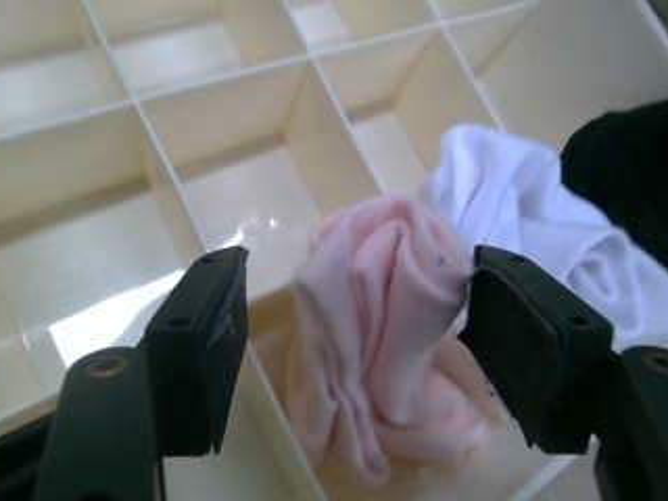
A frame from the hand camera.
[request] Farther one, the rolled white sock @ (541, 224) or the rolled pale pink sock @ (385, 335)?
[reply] the rolled white sock
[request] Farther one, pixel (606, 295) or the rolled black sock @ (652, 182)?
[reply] the rolled black sock @ (652, 182)
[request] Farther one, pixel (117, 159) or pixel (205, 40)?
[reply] pixel (205, 40)
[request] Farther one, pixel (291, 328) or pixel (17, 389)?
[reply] pixel (291, 328)
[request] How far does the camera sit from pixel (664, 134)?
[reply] 0.159 meters
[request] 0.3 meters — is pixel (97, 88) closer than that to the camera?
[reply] yes
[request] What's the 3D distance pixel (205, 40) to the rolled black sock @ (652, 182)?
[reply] 0.179 meters
